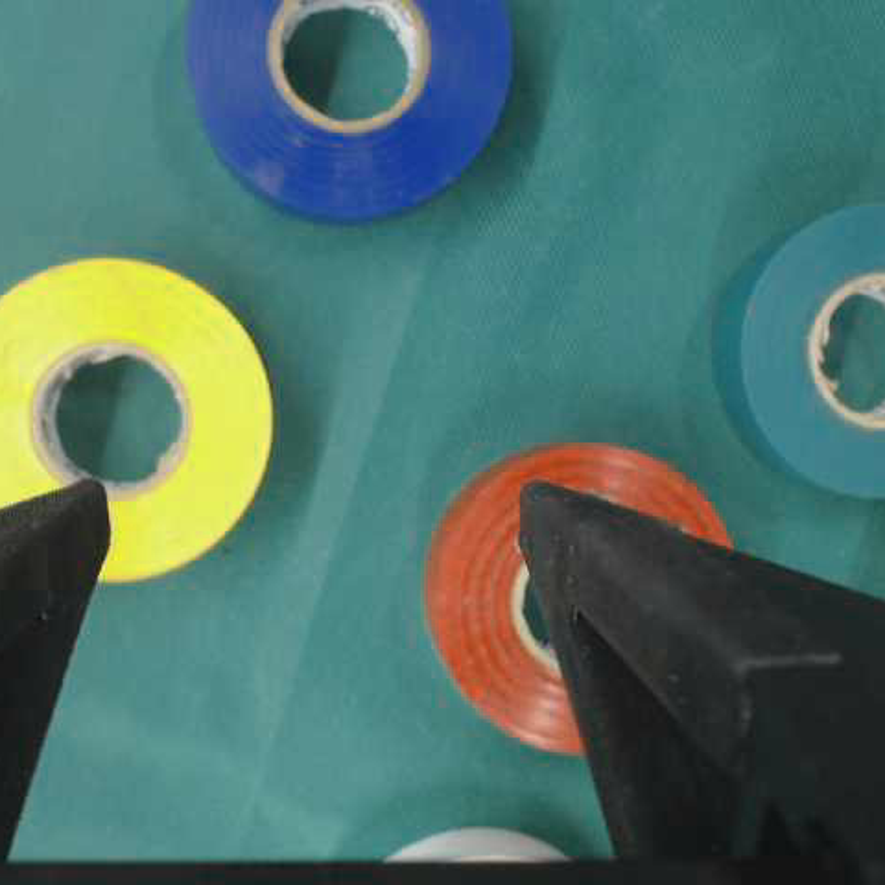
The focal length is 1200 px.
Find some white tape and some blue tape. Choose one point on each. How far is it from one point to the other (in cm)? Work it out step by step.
White tape: at (474, 847), depth: about 28.4 cm
Blue tape: at (349, 83), depth: about 27.7 cm
Offset across the image: about 18.2 cm
Depth offset = 28.4 - 27.7 = 0.7 cm
Total distance = sqrt(offset across the image^2 + depth offset^2) = sqrt(18.2^2 + 0.7^2) = 18.2 cm
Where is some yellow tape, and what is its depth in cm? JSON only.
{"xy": [109, 415], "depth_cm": 28.2}
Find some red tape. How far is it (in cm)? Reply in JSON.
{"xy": [491, 607], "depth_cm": 27.6}
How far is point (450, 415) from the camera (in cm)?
28.8
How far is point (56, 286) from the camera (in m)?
0.26
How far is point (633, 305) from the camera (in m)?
0.29
